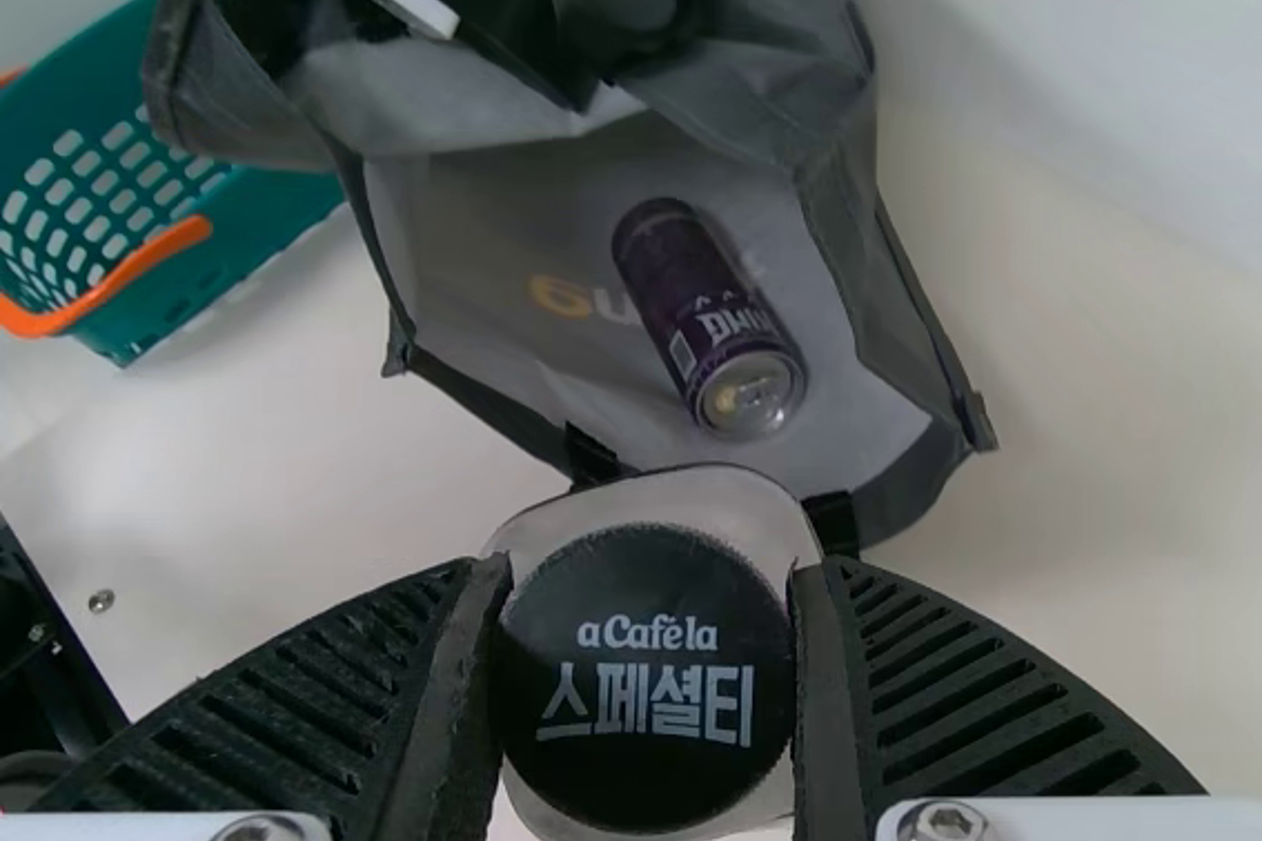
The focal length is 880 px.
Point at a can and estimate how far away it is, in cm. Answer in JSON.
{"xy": [735, 365], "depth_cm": 41.0}
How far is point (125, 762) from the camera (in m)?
0.08
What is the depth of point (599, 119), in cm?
33.2
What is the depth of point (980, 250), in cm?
51.9
